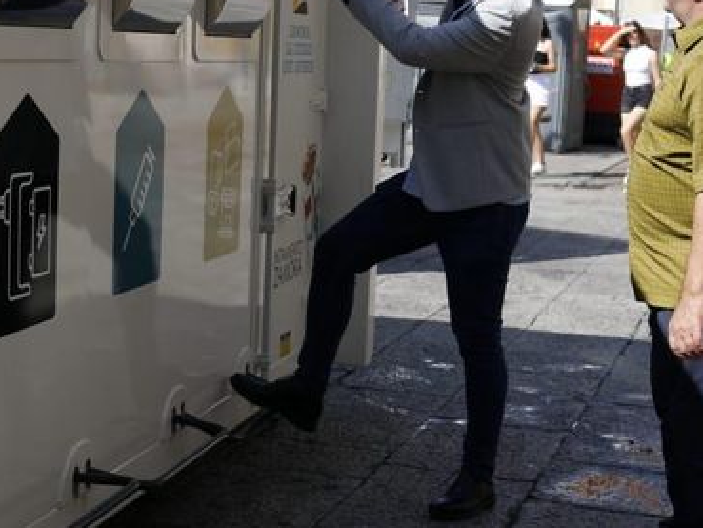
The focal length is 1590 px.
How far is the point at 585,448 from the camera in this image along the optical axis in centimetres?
579

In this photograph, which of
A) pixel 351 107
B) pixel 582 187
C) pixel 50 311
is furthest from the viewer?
pixel 582 187

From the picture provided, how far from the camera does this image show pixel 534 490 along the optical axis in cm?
522

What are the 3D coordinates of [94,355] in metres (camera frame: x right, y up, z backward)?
(-0.59, -0.21, -3.65)

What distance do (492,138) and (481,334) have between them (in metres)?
0.58

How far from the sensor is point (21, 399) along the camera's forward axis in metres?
3.28

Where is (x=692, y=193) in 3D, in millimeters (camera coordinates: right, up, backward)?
(833, 174, -3987)

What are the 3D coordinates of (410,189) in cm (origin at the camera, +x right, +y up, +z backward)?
(17, 22, -473)

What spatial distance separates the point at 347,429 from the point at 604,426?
1013 millimetres

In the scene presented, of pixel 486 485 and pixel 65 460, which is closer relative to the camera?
pixel 65 460

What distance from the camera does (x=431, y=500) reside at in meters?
5.01

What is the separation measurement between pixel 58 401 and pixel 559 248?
26.9 feet

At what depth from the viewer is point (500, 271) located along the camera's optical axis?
4.71 metres

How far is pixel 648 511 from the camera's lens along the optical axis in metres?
5.06

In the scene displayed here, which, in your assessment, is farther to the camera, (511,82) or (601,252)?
(601,252)

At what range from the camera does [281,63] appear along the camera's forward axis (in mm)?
4995

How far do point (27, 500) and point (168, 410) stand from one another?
2.82 feet

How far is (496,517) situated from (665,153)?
1425 mm

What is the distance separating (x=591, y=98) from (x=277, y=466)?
18.4 m

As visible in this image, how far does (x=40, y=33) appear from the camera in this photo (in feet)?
10.5

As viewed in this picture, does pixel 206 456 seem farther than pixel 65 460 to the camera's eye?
Yes

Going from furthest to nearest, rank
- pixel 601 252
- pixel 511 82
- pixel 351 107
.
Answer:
pixel 601 252 → pixel 351 107 → pixel 511 82

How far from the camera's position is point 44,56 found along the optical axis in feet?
10.6
